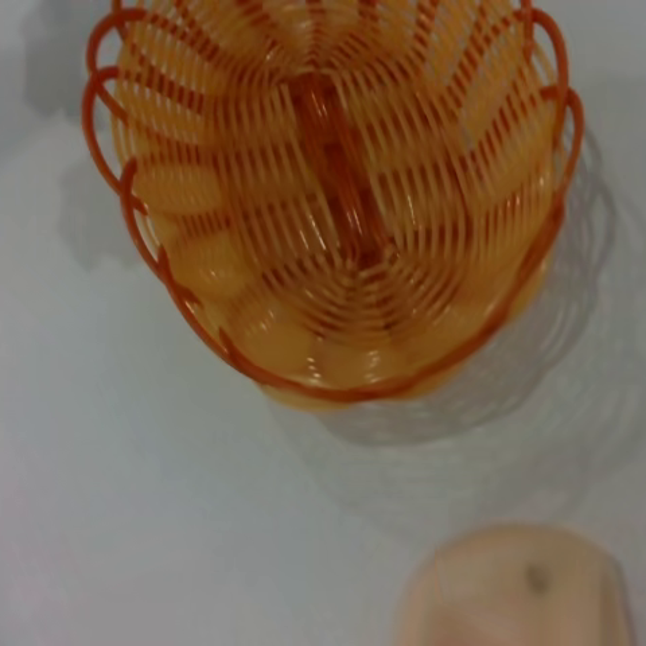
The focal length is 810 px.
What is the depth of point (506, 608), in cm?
23.1
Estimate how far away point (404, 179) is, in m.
0.266
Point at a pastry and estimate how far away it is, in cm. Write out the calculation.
Position in the image: (516, 594)
Edge pixels: (408, 584), (623, 584)
Size in pixels = 623 − 408 = 215 px
Actual size ≈ 6.1 cm
Depth = focal length × actual size ÷ size in pixels = 810 × 6.1 ÷ 215 = 23.0 cm
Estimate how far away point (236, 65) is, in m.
0.293
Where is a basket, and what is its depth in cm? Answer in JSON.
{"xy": [335, 201], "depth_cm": 26.7}
